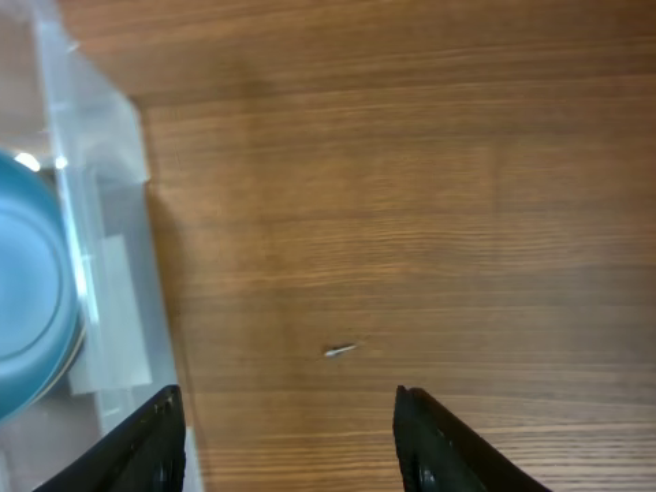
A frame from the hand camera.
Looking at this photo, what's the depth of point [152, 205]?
35.4 cm.
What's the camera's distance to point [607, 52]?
34.6 cm.
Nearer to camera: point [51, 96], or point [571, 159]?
Point [51, 96].
